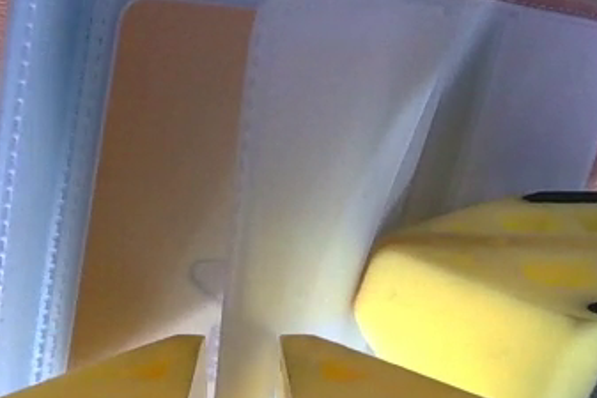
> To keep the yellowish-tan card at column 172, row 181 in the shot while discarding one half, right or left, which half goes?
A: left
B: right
B
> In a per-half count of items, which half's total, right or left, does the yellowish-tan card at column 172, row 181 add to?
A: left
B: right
A
